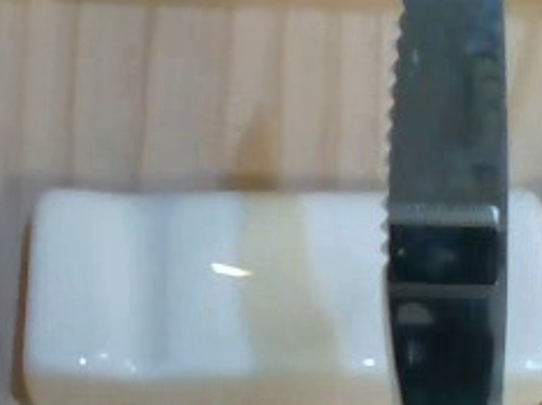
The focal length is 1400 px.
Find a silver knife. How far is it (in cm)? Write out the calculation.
Location: (448, 123)
Edges: (387, 238), (506, 238)
Size in pixels = 506 - 387 = 119 px
Physical size ~ 1.3 cm
Distance from the camera = focal length * physical size / size in pixels = 1400 * 1.3 / 119 = 15.3 cm
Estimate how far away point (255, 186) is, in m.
0.303
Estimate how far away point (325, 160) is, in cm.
30.5
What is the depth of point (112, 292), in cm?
27.4
